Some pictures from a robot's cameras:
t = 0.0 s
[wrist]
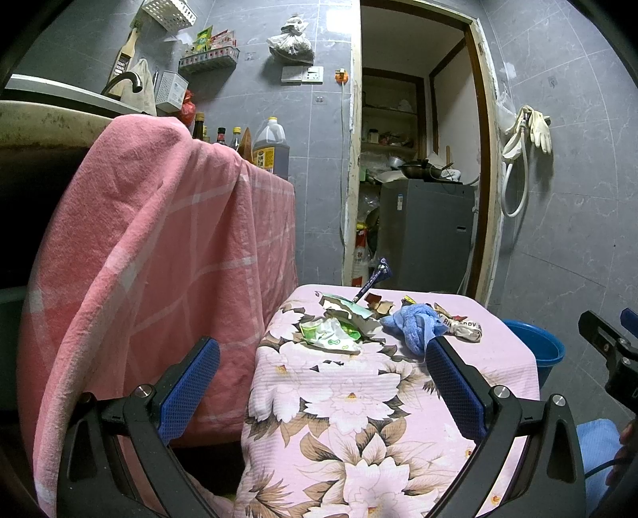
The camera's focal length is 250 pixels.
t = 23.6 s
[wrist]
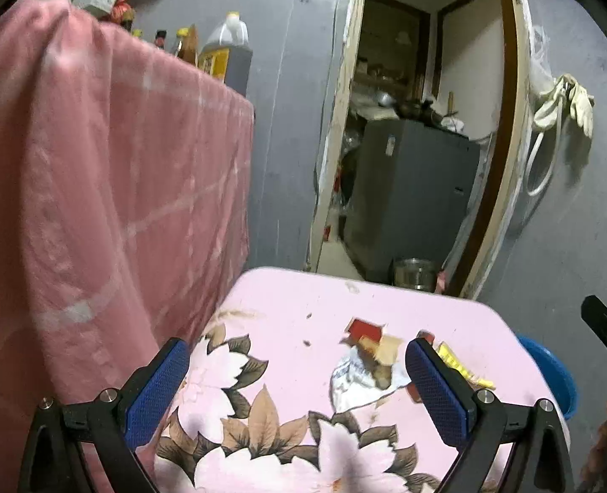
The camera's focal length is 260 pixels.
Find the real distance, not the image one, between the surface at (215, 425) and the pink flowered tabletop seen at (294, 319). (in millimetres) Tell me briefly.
About 152 mm apart.
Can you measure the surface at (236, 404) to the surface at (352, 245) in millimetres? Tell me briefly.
About 1408 mm.
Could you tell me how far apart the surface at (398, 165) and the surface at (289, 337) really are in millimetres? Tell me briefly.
~1027 mm
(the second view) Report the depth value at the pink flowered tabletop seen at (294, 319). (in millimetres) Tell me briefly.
Looks like 280 mm.
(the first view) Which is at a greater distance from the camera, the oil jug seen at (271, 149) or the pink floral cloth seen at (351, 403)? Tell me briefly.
The oil jug is further.
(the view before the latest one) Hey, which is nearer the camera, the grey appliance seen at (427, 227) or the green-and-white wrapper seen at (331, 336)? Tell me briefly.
Going with the green-and-white wrapper.
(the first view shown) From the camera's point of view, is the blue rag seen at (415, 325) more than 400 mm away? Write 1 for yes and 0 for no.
0
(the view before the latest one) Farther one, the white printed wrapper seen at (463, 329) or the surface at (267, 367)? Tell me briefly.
The white printed wrapper seen at (463, 329) lies farther out.
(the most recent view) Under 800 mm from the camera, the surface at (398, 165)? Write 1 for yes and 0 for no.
0
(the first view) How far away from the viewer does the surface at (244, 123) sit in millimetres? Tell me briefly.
Close to 828 mm.
